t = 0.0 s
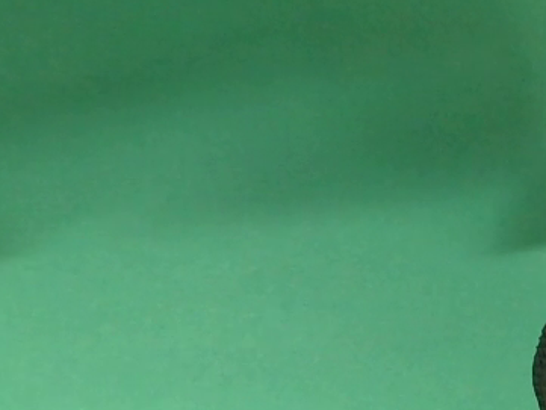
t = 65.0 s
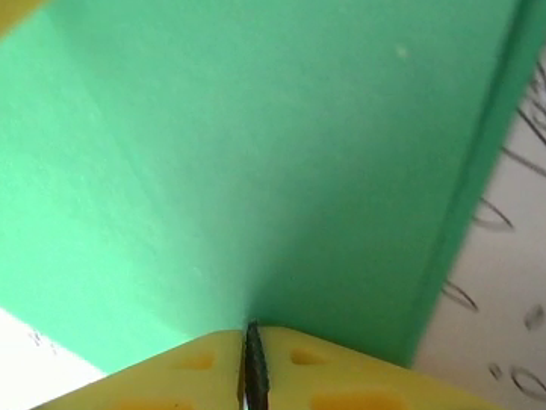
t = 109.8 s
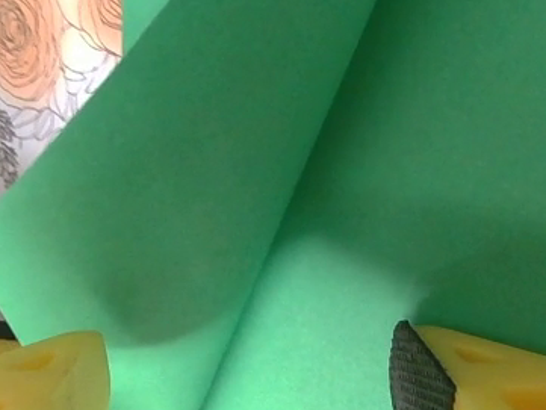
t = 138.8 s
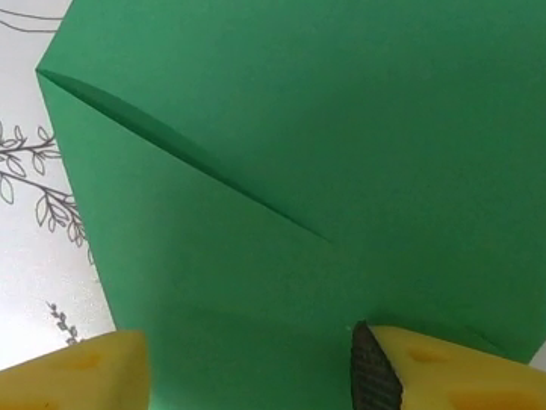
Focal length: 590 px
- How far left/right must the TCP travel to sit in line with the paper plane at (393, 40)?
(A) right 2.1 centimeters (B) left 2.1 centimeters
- A
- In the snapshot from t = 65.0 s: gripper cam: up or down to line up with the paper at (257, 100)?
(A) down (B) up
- B
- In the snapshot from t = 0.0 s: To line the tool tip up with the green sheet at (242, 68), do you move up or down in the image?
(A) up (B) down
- A
